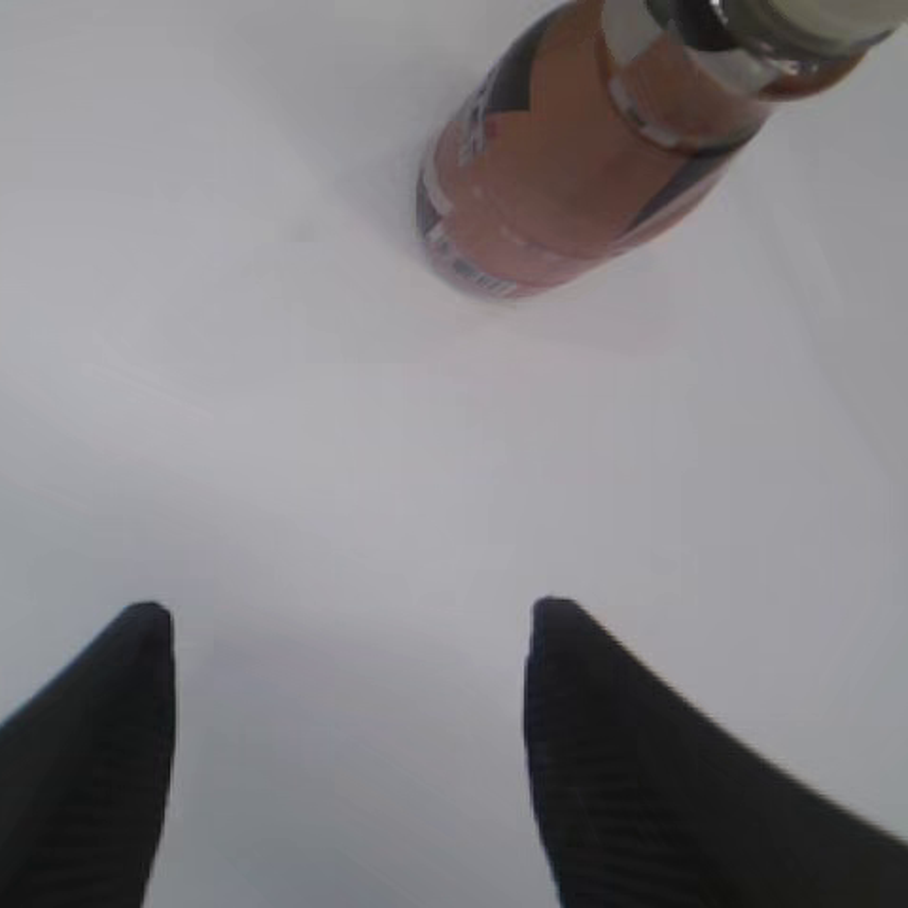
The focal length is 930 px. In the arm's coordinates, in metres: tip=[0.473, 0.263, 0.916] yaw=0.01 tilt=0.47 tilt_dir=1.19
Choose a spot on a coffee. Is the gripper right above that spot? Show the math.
Coffee: at (619, 142)
Spot straight below the gripper: (247, 565)
Error right in the picture ≈ 0.061 m
Error up in the picture ≈ 0.090 m
Picture right, in the arm's axes = (cos(yaw), sin(yaw)) = (cos(0.01), sin(0.01)) = (1.000, 0.010)
Picture up, in the arm's axes = (-sin(yaw), cos(yaw)) = (-0.010, 1.000)
Move = error right × picture right + error up × picture up = 0.061 × (1.000, 0.010) + 0.090 × (-0.010, 1.000) = (0.060, 0.091) m
New position = tip + move = (0.473, 0.263) + (0.060, 0.091) = (0.533, 0.354) m
Length of the move = √(0.060² + 0.091²) = 0.109 m
Lined up (within 0.02 m)? 0.109 ≥ 0.02, so no
